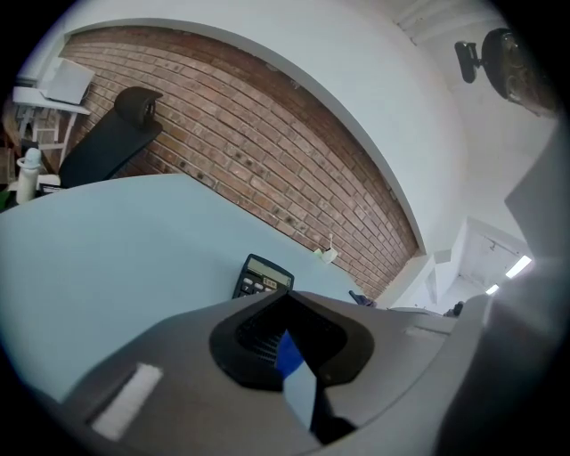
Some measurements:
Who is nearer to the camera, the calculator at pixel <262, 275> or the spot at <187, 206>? calculator at pixel <262, 275>
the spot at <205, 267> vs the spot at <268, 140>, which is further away spot at <268, 140>
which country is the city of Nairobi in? Kenya
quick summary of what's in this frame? A wide-angle view of a pale blue tabletop with a dark calculator on it, a brick wall set under a white arch behind, and gripper parts in the foreground.
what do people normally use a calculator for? doing arithmetic
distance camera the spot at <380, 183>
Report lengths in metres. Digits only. 0.786
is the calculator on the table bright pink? No, the calculator is dark, close to black.
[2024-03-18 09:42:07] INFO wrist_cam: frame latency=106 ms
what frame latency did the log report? 106 ms
